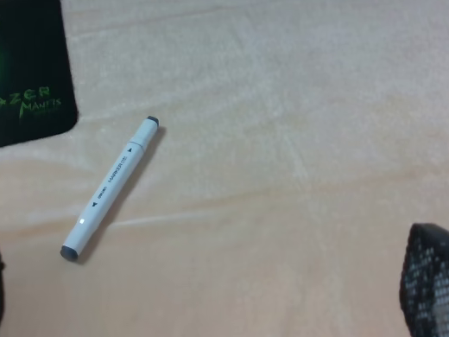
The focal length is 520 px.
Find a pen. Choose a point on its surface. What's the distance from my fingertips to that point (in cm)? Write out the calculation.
Where the fingertips would meet: at (200, 269), depth ≈ 12.0 cm
Pen: at (111, 188), depth ≈ 42.5 cm
Forward = object depth − fingertip depth = 42.5 − 12.0 = 30.5 cm
Right of the fingertips ≈ -6.0 cm
Down from the fingertips ≈ 1.3 cm
Straight-line distance = √(forward² + right² + down²) = √(30.5² + (-6.0)² + 1.3²) = 31.1 cm
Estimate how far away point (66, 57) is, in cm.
54.6
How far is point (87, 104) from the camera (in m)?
0.51
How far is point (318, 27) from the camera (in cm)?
56.5
